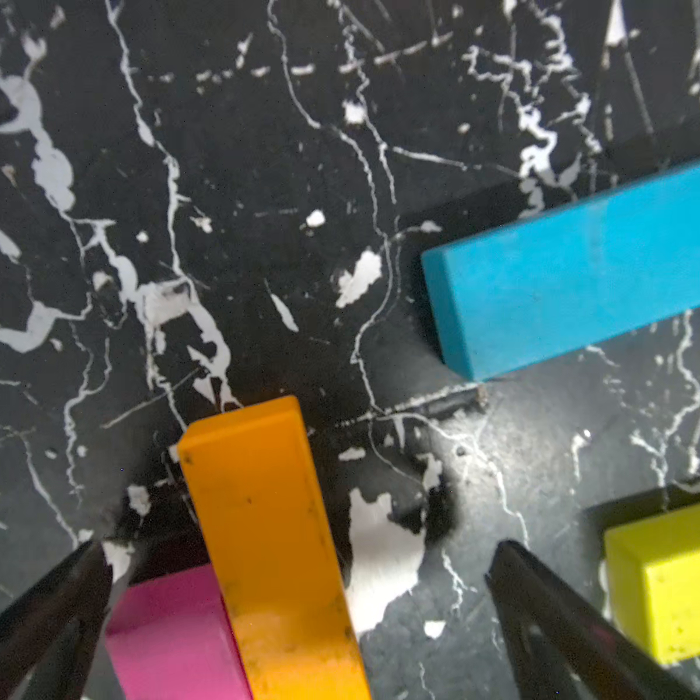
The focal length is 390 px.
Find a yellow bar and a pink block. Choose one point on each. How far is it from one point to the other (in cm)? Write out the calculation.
Yellow bar: pixel (245, 450), depth ~ 8.7 cm
Pink block: pixel (171, 645), depth ~ 9.3 cm
Offset across the image ~ 4.9 cm
Depth offset = 9.3 - 8.7 = 0.6 cm
Total distance = sqrt(offset across the image**2 + depth offset**2) = sqrt(4.9**2 + 0.6**2) = 4.9 cm
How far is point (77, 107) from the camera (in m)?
0.087
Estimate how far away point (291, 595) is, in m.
0.093
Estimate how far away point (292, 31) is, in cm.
8.8
